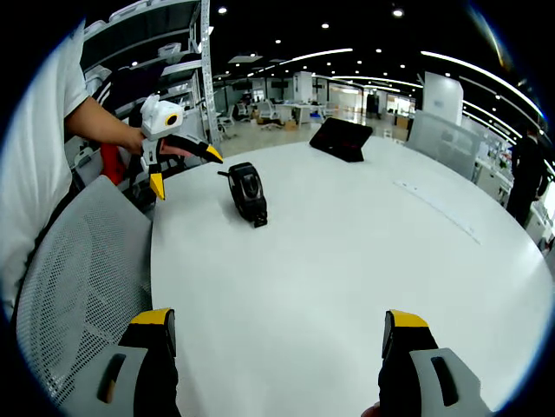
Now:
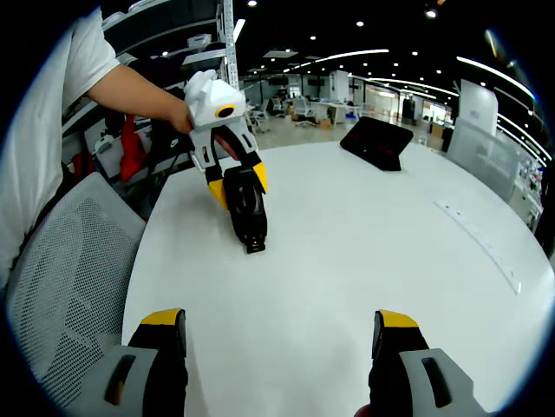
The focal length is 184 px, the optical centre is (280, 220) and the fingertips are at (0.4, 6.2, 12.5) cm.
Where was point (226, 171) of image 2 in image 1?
[231, 167]
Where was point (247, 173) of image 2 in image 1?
[249, 167]
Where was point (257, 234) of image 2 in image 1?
[260, 212]
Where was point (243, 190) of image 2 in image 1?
[250, 178]
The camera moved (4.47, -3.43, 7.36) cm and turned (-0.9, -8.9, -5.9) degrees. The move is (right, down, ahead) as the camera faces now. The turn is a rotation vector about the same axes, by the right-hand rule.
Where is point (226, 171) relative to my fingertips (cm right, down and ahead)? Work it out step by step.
In image 1: (231, 167)
Lens distortion: small
Without the rotation = (231, 167) rotated by (0.9, 8.9, 5.9) degrees = (266, 162)
Disparity in x = 266 - 226 = 40 px
Pixels from centre = 266 - 280 = -14 px
Depth = (focal length * move right - pixels from centre * move ahead) / disparity = (184 * 4.47 - (-14) * 7.36) / 40 = (822.48 - (-103.04)) / 40 = 925.52 / 40 = 23.1 cm
Right of the camera: about -7.2 cm
Down from the camera: about -6.5 cm
From the fingertips = (right, down, depth) - fingertips = (-7.2, -6.5, 23.1) - (0.4, 6.2, 12.5) = (-7.6, -12.7, 10.6) cm
Between the fingers? no
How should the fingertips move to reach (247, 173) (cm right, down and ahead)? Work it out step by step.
In image 1: (249, 167)
Lens distortion: small
Without the rotation = (249, 167) rotated by (0.9, 8.9, 5.9) degrees = (283, 163)
Disparity in x = 283 - 247 = 36 px
Pixels from centre = 283 - 280 = 3 px
Depth = (focal length * move right - pixels from centre * move ahead) / disparity = (184 * 4.47 - 3 * 7.36) / 36 = (822.48 - 22.08) / 36 = 800.4 / 36 = 22.2 cm
Right of the camera: about -4.1 cm
Down from the camera: about -5.9 cm
From the fingertips = (right, down, depth) - fingertips = (-4.1, -5.9, 22.2) - (0.4, 6.2, 12.5) = (-4.5, -12.1, 9.7) cm
Between the fingers? no
